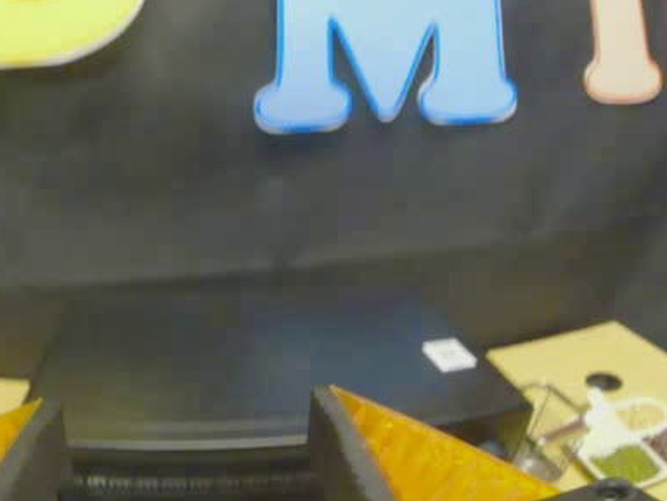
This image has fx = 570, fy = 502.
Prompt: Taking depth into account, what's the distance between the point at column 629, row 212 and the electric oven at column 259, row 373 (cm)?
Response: 72.2 cm

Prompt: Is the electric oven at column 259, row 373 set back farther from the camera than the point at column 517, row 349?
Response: no

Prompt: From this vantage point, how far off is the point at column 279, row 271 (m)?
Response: 0.684 m

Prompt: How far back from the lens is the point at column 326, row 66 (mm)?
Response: 603 mm

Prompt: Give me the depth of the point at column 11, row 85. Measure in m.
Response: 0.499 m

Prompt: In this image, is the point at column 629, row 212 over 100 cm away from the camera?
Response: no

